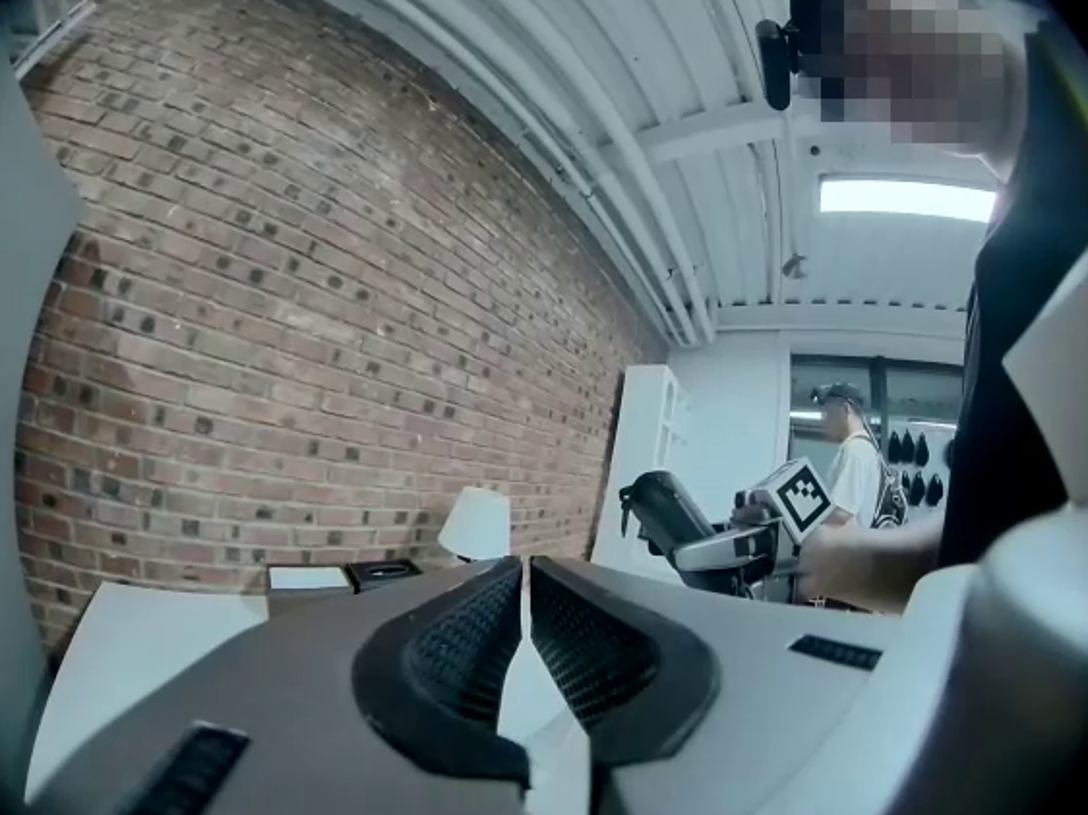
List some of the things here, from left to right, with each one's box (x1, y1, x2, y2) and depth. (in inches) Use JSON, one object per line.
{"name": "white table lamp", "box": [438, 488, 511, 561], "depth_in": 31.0}
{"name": "white bookshelf", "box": [592, 364, 689, 583], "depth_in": 64.9}

